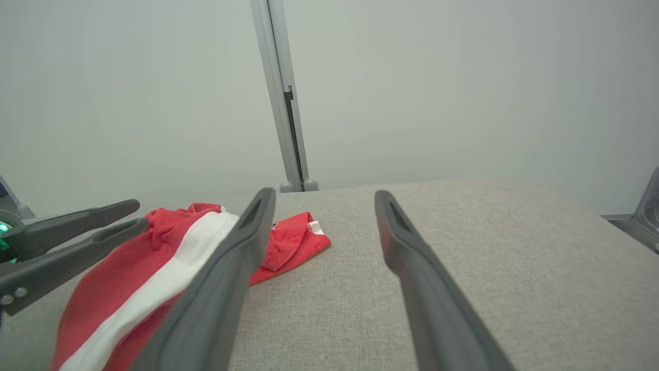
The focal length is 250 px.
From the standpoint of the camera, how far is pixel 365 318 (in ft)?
0.66

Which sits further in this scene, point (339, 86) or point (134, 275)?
point (339, 86)

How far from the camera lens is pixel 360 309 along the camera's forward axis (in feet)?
0.69

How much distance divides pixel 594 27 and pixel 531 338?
2.331 ft

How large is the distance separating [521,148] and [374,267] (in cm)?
63.1

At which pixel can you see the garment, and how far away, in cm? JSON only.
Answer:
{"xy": [170, 263], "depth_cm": 17.5}

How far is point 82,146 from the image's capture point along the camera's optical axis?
27.79 inches

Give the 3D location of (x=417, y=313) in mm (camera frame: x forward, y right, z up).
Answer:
(65, 23, -34)

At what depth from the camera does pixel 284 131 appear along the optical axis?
661 mm

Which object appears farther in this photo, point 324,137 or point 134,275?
point 324,137

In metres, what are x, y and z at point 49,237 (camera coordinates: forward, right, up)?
(0.168, -0.197, -0.040)

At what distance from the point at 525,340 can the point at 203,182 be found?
77.0 cm

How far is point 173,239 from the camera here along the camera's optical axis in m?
0.18

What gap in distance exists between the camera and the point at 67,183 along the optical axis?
30.31 inches

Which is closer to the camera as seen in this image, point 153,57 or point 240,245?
point 240,245

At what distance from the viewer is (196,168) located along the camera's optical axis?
0.72 m

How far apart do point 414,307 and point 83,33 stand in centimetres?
87.4

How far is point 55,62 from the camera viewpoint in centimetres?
59.9
